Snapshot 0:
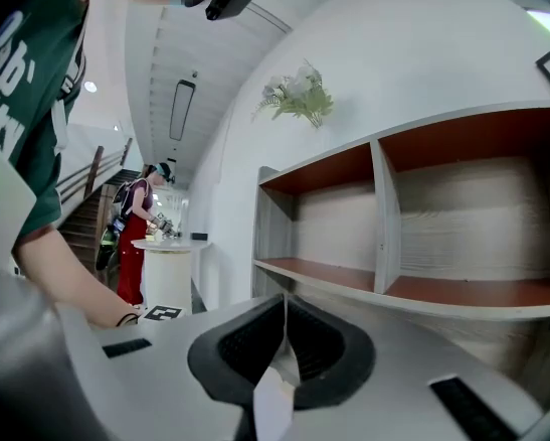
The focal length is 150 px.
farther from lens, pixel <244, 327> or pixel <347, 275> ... Pixel <347, 275>
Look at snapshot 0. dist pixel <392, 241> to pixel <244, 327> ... 23.5 cm
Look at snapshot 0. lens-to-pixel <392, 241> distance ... 19.5 cm
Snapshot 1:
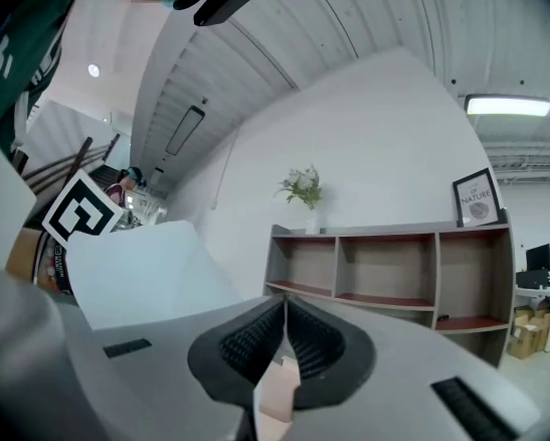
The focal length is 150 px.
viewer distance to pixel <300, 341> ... 8.6 cm
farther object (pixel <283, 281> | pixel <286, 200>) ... Pixel <286, 200>
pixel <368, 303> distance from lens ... 45.1 cm
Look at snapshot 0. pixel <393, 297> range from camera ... 14.4 cm
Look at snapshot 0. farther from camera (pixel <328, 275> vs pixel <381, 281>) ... Pixel <328, 275>
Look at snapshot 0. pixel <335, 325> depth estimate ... 6.1 cm
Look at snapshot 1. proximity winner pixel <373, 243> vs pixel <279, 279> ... Pixel <373, 243>
